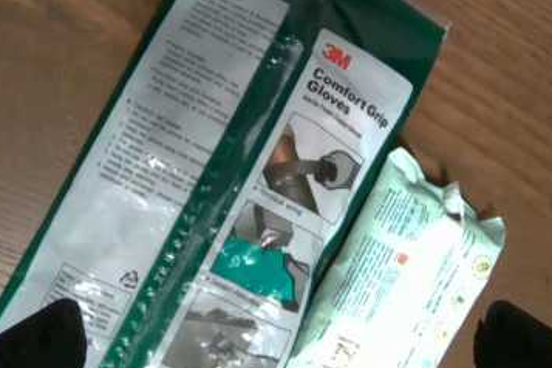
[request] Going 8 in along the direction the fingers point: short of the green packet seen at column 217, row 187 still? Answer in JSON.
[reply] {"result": false}
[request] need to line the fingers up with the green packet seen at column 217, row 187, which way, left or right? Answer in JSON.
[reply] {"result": "left"}
